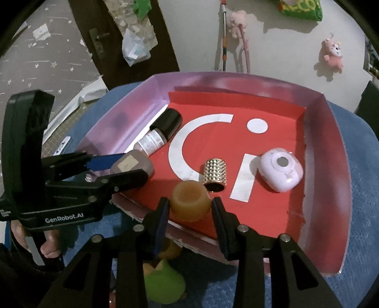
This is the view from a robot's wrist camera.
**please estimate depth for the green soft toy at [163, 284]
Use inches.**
3.5 in

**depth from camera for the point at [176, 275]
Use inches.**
4.0 in

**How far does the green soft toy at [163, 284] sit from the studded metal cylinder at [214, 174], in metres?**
0.116 m

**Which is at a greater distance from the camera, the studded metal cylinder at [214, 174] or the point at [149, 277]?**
the studded metal cylinder at [214, 174]

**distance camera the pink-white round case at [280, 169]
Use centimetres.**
12.6 cm

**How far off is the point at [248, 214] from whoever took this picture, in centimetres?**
13.4 cm

